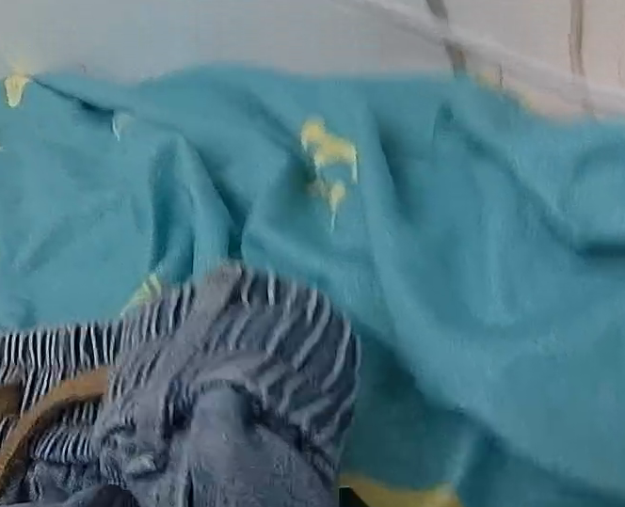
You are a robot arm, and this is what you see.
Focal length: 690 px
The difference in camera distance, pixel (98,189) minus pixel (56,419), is 6.2 inches.
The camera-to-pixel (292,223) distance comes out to 10.1 inches.
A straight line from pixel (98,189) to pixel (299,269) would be 6.3 inches long.
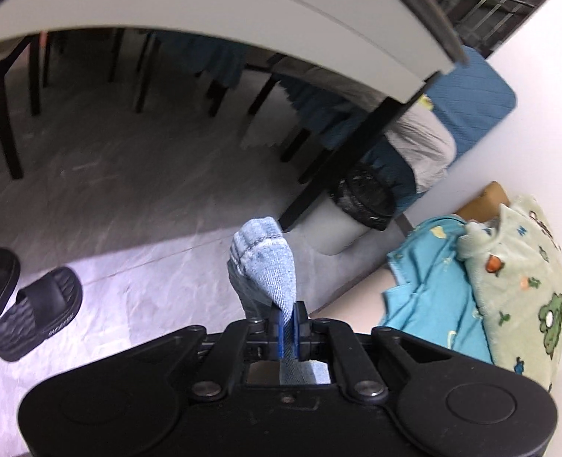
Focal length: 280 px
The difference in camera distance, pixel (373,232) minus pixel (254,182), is 8.1 inches.
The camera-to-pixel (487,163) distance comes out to 35.8 inches.
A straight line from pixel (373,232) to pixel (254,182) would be 22.8 inches long.
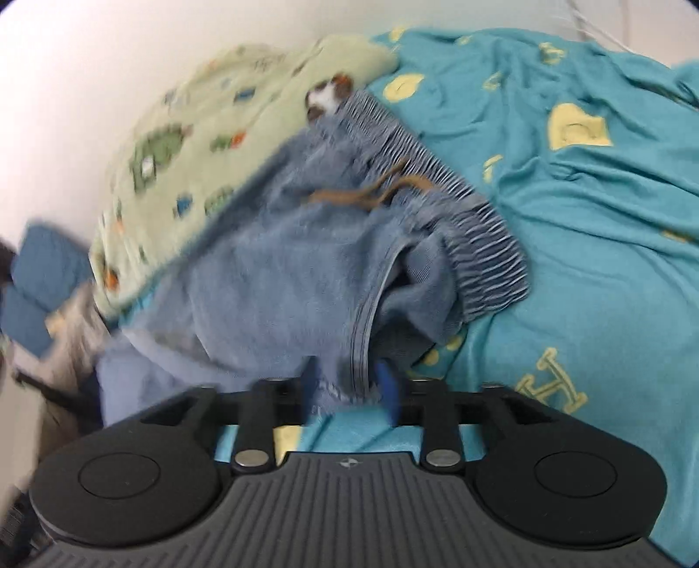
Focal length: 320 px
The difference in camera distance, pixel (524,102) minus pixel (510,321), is 2.4 inches.
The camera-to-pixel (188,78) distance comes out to 32.9 inches.
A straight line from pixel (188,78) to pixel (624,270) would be 47.2 inches long.
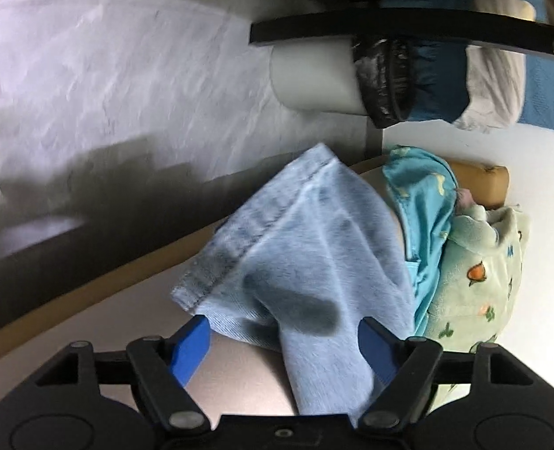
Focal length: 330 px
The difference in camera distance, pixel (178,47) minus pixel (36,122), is 6.0 inches.
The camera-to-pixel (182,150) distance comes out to 20.9 inches.
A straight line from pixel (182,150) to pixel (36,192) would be 10.1 inches long.
